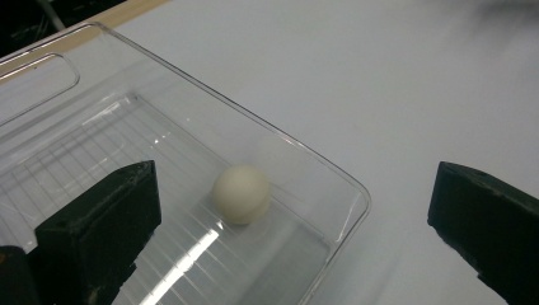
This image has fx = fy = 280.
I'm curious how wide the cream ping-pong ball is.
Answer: 4 cm.
